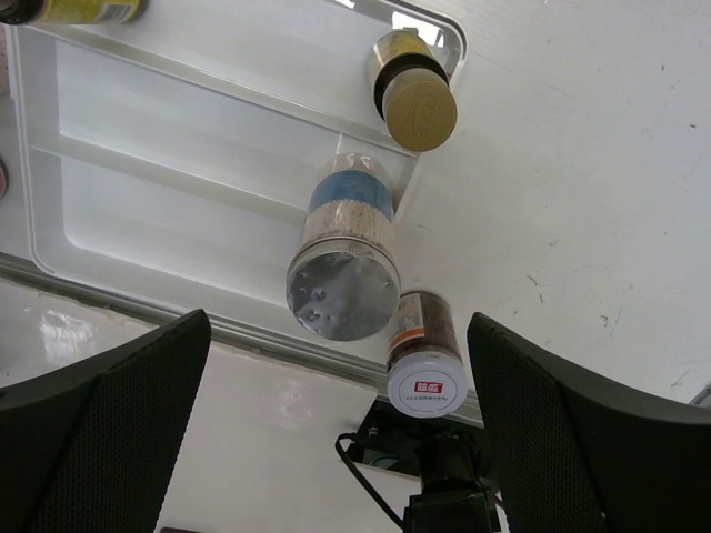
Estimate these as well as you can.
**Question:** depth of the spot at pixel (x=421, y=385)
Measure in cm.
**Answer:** 32.9 cm or so.

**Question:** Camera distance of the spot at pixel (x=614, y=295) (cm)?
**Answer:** About 39.0 cm.

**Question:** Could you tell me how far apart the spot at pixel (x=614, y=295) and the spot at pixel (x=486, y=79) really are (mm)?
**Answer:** Around 229 mm.

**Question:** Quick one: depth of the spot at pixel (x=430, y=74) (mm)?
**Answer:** I'd say 173 mm.

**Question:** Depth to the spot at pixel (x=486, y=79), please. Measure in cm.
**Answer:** 30.4 cm, roughly.

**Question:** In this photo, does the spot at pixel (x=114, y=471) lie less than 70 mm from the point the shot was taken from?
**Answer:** No

